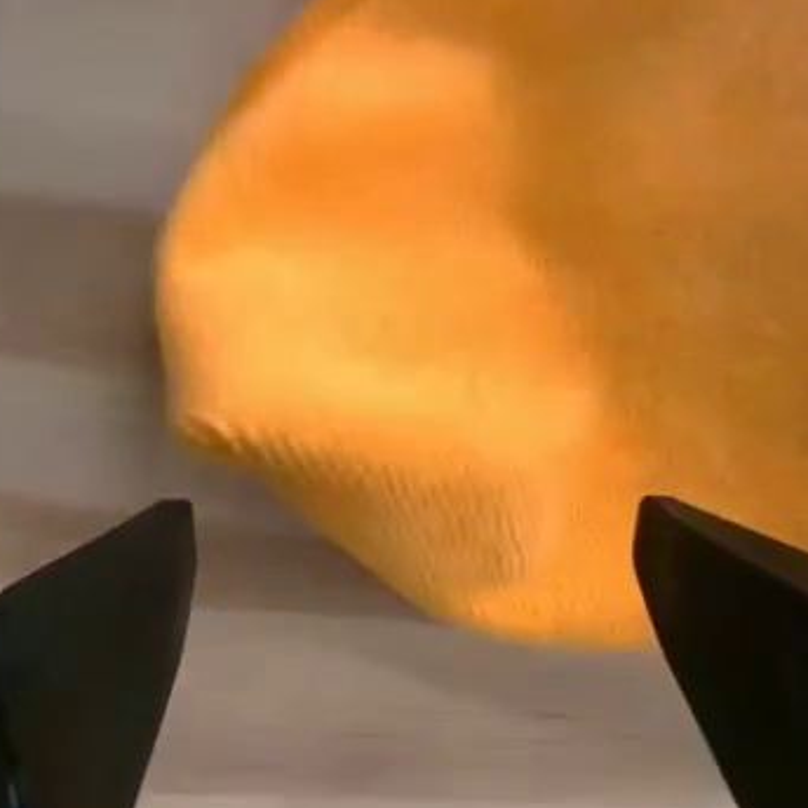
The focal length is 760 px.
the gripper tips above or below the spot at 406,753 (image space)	above
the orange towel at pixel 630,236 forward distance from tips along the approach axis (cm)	3.2
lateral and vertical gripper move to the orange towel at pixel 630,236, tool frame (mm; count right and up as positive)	[36, 37]
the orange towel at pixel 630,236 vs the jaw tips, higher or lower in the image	higher
